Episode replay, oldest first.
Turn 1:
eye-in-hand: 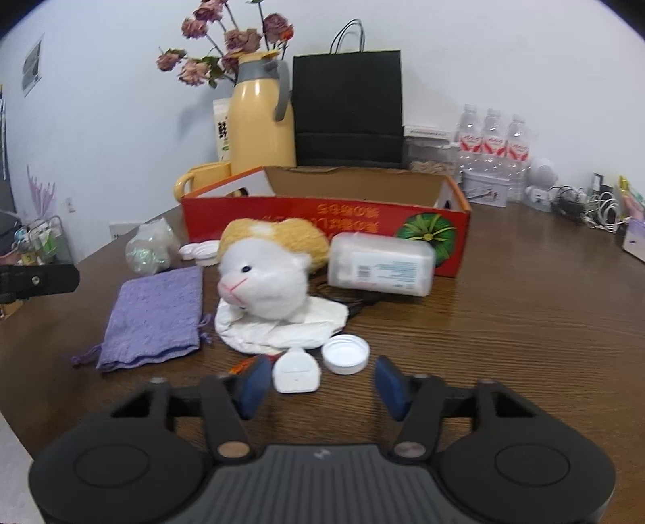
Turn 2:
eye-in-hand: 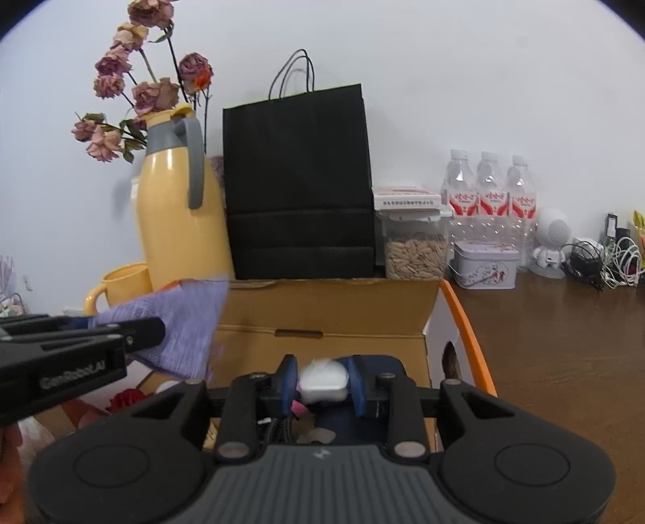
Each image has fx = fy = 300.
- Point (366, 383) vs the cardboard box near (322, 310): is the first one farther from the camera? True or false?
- False.
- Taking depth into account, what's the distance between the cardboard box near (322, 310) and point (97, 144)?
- 482 mm.
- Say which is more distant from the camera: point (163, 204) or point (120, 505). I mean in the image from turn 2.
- Point (163, 204).
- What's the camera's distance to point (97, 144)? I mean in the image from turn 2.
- 364 mm.
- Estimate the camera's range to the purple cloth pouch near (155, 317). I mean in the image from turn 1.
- 230 mm.
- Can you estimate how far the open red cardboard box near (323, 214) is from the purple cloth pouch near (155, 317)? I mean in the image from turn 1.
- 184 mm.
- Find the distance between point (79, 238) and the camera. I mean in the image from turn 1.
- 1235 mm.
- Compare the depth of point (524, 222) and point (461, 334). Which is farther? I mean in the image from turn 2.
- Point (524, 222).
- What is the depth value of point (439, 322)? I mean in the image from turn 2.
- 273 mm.
